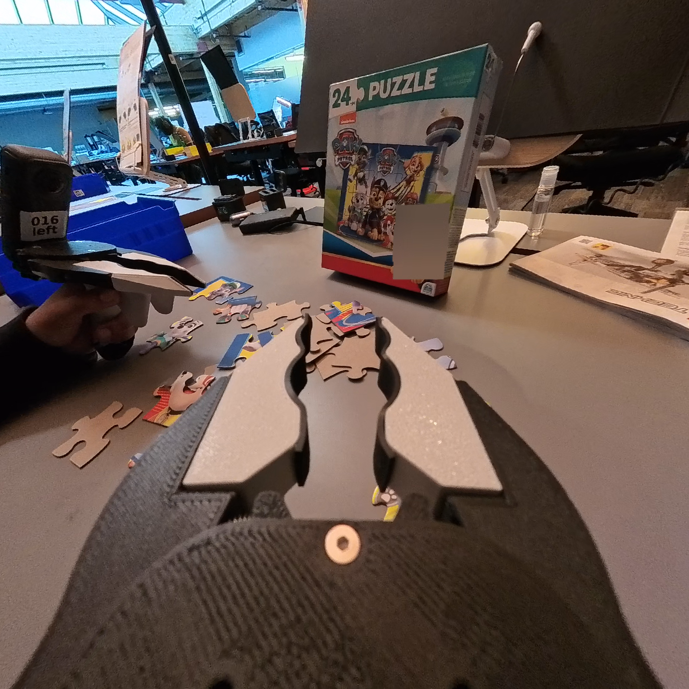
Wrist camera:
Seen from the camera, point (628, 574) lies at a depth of 5.4 inches.
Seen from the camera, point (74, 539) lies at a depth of 7.5 inches.
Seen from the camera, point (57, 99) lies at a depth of 186.0 inches.
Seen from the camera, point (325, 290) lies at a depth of 15.9 inches.
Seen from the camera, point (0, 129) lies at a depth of 170.3 inches.
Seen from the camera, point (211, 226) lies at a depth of 30.4 inches.
